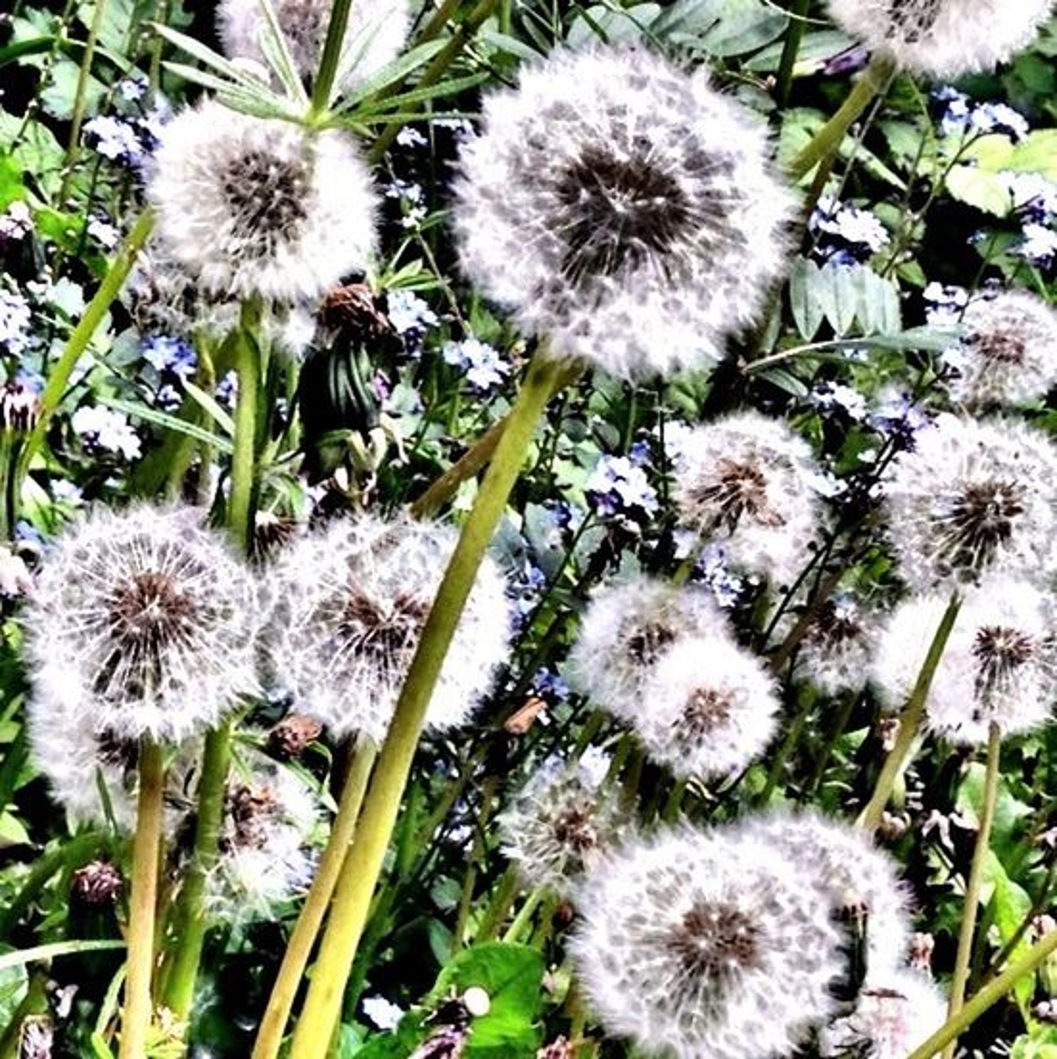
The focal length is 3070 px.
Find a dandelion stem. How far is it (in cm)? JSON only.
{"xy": [975, 887], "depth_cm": 65.8}
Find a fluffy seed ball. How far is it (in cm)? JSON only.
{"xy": [622, 210], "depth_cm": 45.9}
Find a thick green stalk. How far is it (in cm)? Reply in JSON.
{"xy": [411, 720], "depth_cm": 45.9}
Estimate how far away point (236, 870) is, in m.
0.57
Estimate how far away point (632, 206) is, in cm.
46.0
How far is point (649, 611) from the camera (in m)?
0.68
